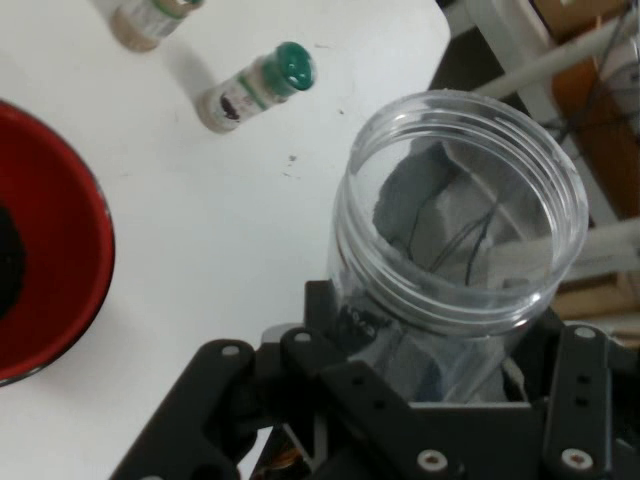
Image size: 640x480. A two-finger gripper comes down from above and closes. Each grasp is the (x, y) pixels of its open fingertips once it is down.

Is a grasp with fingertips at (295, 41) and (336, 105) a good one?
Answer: No

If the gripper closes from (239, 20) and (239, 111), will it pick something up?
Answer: No

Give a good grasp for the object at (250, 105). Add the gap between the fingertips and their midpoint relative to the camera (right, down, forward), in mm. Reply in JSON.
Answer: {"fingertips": [[249, 45], [292, 115]], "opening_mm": 60, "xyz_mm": [-37, -120, 456]}

